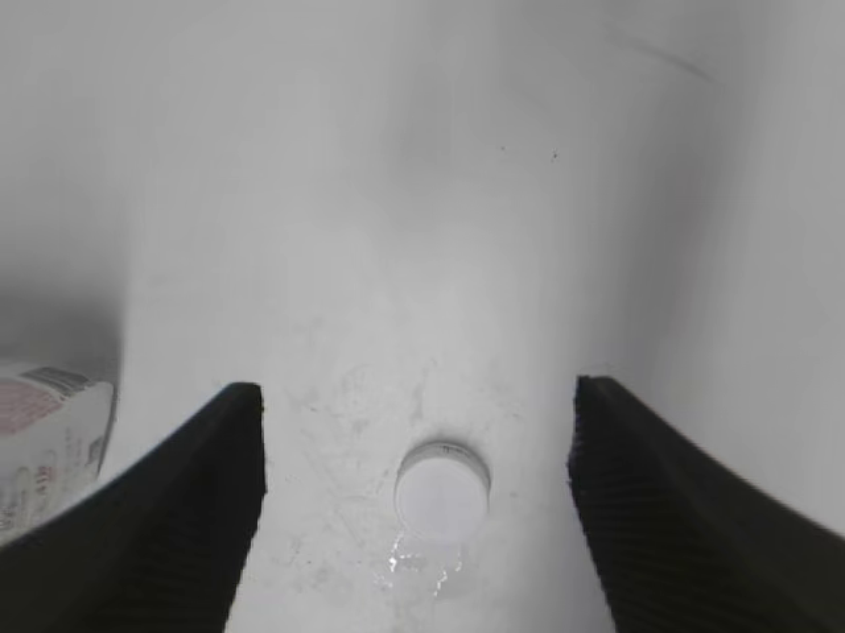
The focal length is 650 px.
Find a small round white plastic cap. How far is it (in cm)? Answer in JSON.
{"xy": [441, 500], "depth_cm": 26.6}
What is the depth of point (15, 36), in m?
0.24
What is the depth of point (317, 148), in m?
0.25
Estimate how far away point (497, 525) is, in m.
0.28
